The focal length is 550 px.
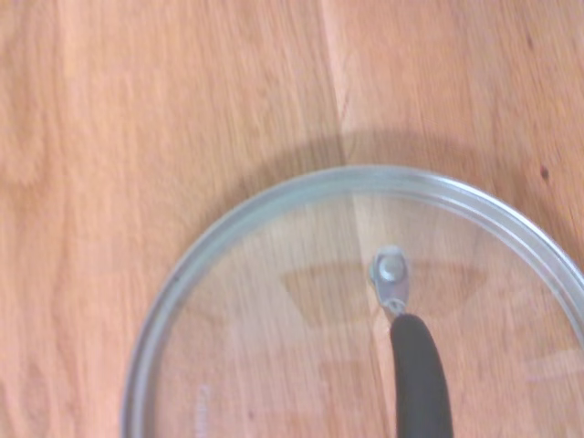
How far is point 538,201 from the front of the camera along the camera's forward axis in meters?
0.212

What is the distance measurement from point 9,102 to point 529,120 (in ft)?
0.662

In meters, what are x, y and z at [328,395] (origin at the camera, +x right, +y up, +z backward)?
(0.010, -0.064, -0.202)

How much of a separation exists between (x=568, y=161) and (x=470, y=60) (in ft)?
0.181

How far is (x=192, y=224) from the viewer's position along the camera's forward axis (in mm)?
207

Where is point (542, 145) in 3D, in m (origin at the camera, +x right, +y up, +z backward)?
(0.095, 0.030, -0.216)

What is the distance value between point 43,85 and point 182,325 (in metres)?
0.107

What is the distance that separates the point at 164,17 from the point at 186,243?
3.57 inches

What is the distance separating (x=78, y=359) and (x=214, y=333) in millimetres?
49

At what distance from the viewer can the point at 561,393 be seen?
0.205 metres

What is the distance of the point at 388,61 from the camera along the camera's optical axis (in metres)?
0.219

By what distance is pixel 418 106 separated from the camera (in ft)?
0.711

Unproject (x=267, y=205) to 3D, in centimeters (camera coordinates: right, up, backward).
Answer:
(-1.2, 0.6, -20.3)

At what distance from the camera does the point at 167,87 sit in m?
0.215

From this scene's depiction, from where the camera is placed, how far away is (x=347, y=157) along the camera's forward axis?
21.3cm

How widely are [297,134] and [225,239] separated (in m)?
0.050

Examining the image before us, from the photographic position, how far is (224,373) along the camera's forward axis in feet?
0.660

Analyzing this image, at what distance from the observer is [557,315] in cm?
20.7
